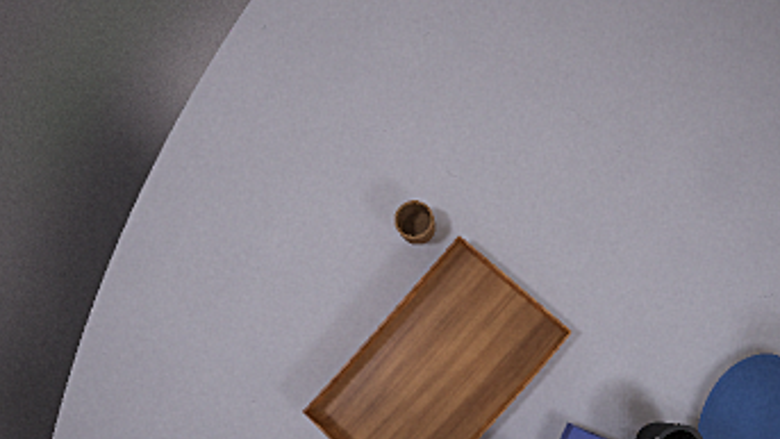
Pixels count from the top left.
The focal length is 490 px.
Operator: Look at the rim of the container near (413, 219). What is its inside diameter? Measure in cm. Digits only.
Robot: 3
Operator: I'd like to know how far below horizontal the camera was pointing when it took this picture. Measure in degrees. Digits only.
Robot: 73
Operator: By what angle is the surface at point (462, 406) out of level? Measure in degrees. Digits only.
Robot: 0
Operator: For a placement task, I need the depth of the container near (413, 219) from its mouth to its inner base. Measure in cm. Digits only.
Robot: 3
